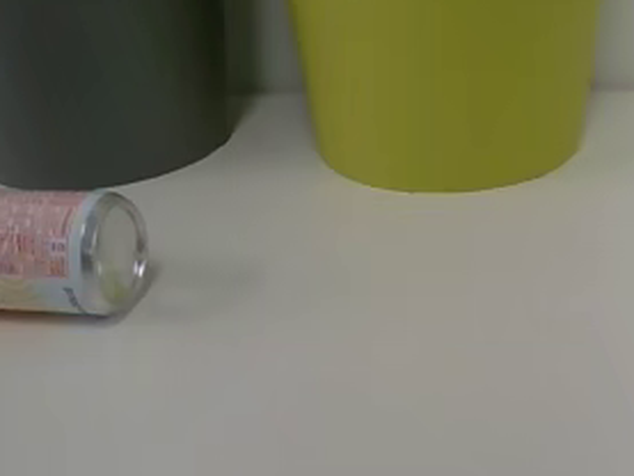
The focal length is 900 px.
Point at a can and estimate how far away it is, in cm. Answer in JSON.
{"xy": [88, 255], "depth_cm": 36.1}
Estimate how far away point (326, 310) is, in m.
0.39
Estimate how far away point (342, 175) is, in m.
0.51
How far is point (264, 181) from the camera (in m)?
0.51
